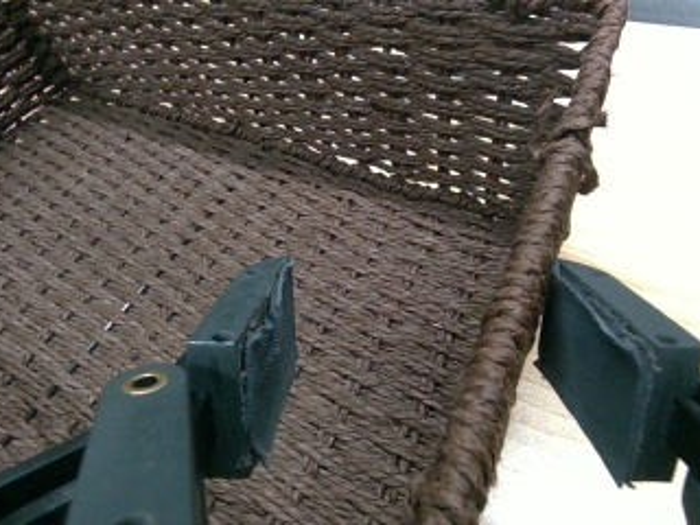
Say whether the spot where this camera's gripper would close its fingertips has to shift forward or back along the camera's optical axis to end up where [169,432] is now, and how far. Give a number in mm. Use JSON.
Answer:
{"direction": "back", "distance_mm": 53}

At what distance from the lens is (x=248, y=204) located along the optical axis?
250 mm

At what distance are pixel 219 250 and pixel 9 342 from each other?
0.098 m

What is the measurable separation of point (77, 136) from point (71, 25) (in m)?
0.071

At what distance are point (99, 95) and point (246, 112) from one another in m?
0.129

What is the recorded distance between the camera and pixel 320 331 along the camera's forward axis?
8.44 inches

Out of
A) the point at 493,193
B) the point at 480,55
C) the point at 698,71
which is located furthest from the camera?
the point at 698,71

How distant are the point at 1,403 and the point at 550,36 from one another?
0.265 m

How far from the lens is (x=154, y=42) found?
289 mm

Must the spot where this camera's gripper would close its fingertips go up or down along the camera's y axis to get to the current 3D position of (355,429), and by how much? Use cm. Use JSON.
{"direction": "down", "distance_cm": 6.0}

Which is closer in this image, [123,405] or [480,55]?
[123,405]

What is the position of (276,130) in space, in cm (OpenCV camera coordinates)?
(-4.1, -7.5, 27.3)

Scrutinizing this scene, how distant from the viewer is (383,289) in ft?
0.723

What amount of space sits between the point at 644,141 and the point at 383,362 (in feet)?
0.719

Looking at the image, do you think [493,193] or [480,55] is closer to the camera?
[480,55]

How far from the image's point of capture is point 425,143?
9.19 inches

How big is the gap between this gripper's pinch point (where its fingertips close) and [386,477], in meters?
0.099

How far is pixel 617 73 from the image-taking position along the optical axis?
1.074 ft

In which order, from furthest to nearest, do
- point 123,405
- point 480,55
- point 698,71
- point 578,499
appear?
point 698,71 → point 480,55 → point 578,499 → point 123,405

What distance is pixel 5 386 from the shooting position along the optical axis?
20.7 cm

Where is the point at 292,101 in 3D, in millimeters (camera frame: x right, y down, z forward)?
(-31, -88, 263)

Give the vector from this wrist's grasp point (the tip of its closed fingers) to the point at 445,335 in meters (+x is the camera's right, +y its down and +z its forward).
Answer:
(0.026, 0.025, 0.093)

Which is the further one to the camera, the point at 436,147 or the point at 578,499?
the point at 436,147

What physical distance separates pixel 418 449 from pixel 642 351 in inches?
5.08

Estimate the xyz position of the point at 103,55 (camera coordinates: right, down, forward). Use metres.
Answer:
(-0.159, -0.134, 0.315)

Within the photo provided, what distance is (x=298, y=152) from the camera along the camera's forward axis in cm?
26.8

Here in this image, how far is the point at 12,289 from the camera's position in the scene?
0.235 meters
